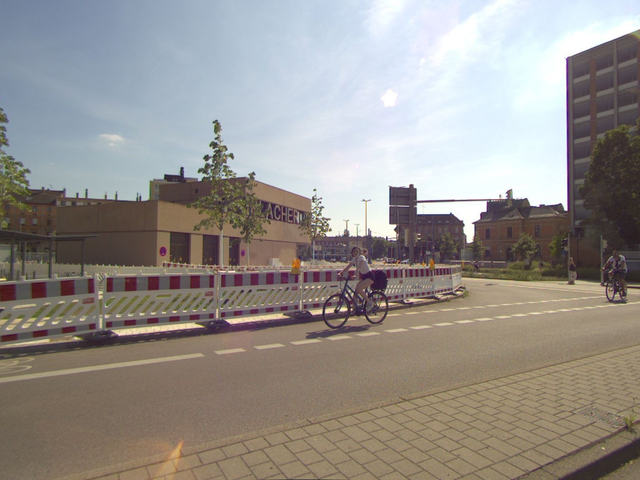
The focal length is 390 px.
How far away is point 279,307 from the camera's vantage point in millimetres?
9170

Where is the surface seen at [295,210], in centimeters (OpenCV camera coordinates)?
(-256, -287, 3956)

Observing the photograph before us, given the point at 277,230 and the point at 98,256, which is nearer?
the point at 98,256

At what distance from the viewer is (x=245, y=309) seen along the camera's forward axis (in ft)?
28.1

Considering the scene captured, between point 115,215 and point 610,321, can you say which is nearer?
point 610,321

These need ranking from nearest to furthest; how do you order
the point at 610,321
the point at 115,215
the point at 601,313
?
the point at 610,321
the point at 601,313
the point at 115,215

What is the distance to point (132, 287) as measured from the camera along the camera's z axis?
7.12 metres

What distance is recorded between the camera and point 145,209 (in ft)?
74.5

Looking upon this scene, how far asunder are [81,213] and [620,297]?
92.6ft

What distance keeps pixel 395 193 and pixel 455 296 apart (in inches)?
493

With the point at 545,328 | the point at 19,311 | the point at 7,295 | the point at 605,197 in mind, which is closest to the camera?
the point at 7,295

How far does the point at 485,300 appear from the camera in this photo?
13.1m

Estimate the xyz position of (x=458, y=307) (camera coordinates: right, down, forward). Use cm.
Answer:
(387, 181, 1114)

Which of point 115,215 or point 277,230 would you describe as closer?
point 115,215

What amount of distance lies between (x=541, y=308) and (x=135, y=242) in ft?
68.4

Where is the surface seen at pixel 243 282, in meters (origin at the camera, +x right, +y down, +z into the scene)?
(-1.66, 0.89, 8.50)

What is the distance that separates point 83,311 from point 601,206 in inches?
2093

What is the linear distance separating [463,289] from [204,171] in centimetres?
1170

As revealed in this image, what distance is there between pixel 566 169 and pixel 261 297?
78756 mm

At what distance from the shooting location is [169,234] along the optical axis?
2388 centimetres

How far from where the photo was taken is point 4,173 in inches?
430

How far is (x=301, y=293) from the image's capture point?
52.2 ft

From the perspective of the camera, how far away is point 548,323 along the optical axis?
8368 millimetres
